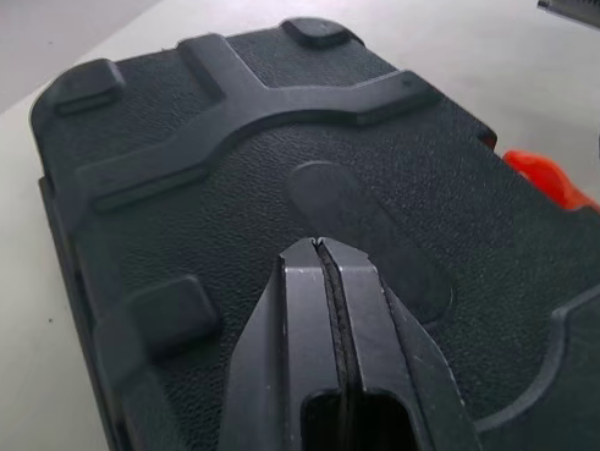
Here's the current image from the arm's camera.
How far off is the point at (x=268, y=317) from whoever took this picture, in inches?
Roughly 2.8 in.
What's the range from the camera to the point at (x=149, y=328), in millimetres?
It's roughly 104 mm from the lens.
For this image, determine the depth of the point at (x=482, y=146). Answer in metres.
I'd estimate 0.156 m.
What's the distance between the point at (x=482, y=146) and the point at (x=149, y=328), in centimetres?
Somewhere around 11.5 cm.
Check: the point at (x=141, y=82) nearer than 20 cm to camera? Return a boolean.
true
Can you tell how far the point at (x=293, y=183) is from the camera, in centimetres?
13.6 cm, roughly.
